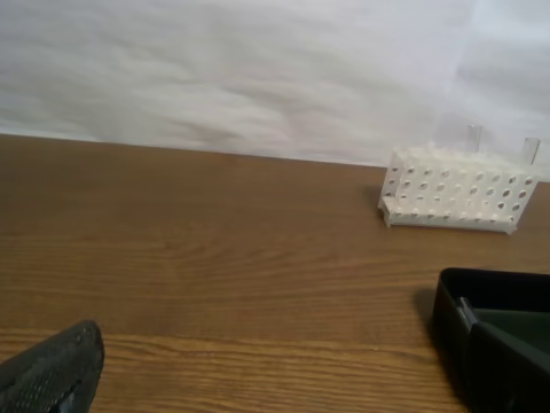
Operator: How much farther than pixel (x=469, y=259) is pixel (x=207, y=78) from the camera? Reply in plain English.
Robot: Approximately 5.7 in.
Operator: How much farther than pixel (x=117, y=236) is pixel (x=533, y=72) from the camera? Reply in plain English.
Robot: Approximately 6.1 in.
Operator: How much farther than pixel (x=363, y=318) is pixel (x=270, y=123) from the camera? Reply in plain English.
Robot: Approximately 10.9 in.
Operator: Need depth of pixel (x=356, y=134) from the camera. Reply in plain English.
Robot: Maybe 24.4 in.
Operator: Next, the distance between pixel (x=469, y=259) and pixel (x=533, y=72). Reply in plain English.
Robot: It comes to 13.7 in.
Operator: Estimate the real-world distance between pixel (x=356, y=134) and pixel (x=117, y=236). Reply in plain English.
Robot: Somewhere around 16.0 in.
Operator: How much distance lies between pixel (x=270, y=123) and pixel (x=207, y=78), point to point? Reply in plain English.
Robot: I'd say 4.7 in.
